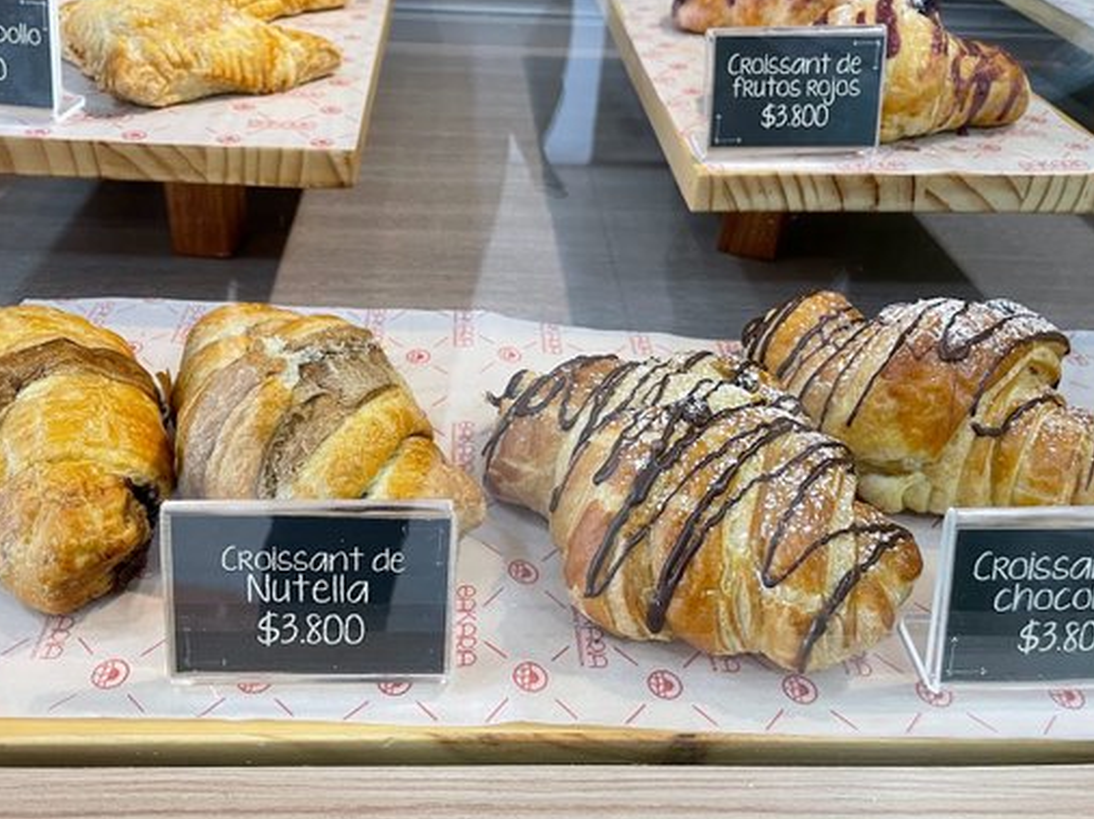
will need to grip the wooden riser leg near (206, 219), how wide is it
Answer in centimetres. 3.7 cm
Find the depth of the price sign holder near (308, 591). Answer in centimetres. 60.5 cm
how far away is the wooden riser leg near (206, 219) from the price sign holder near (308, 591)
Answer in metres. 0.349 m
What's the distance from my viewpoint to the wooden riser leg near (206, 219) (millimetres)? 912 mm
